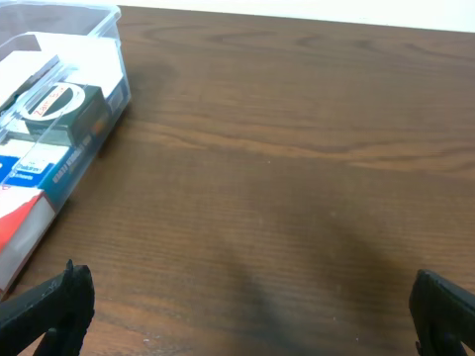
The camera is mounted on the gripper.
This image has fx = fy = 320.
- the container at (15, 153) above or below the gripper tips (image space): above
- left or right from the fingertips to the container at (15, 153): left
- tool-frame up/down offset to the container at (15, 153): down by 23 mm
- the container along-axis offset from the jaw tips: 180 mm
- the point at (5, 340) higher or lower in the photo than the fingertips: lower
